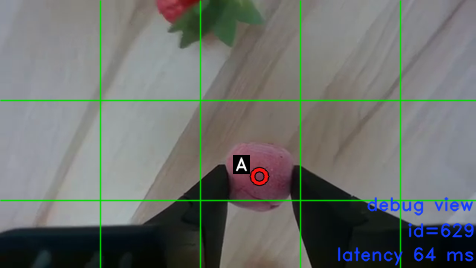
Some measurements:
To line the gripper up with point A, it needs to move 0.2 cm left.
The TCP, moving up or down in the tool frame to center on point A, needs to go 0.7 cm up.
